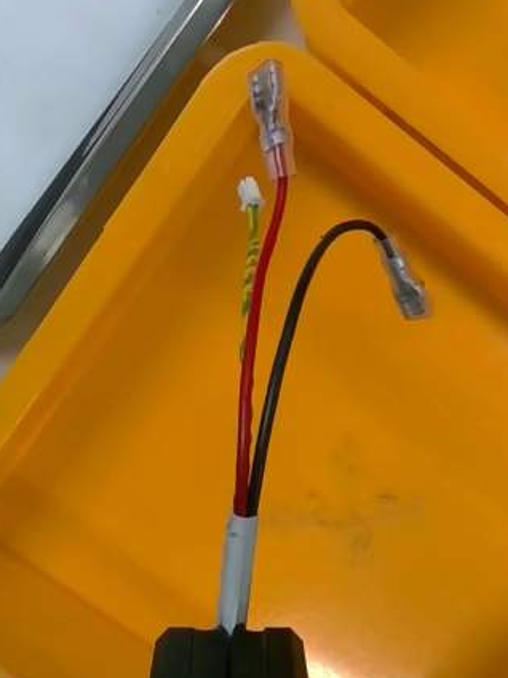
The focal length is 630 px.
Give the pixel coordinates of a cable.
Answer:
(256, 304)

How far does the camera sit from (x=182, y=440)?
32.3 cm

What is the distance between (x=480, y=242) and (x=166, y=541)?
0.726ft

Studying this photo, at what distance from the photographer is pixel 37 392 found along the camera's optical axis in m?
0.25

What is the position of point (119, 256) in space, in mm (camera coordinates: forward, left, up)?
(234, 50, 31)

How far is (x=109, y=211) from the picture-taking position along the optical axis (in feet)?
0.96

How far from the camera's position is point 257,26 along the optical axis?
0.901 feet

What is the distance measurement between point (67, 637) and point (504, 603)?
23.3 centimetres

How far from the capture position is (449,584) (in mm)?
338

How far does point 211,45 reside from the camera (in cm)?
27.6

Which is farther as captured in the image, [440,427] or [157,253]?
[440,427]

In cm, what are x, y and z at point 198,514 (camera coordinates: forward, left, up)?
(33.3, 2.9, -9.3)

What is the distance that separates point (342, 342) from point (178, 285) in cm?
8.4

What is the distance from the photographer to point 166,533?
1.106 feet

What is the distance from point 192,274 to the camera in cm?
30.1

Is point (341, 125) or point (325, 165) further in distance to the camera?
point (325, 165)

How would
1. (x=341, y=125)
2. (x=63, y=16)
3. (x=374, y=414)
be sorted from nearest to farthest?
1. (x=341, y=125)
2. (x=63, y=16)
3. (x=374, y=414)

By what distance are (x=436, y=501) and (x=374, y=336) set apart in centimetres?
9.4
